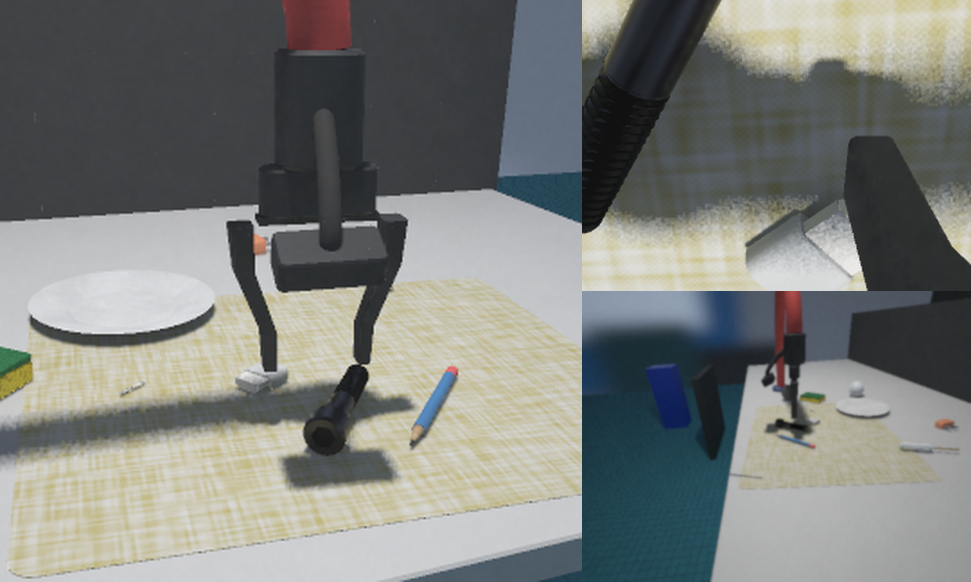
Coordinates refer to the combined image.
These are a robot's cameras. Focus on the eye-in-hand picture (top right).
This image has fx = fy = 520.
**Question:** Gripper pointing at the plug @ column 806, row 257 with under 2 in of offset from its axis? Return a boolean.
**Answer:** false

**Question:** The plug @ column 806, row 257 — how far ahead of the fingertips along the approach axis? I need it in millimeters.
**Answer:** 31 mm

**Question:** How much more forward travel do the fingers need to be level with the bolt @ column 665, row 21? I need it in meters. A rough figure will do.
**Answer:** 0.02 m

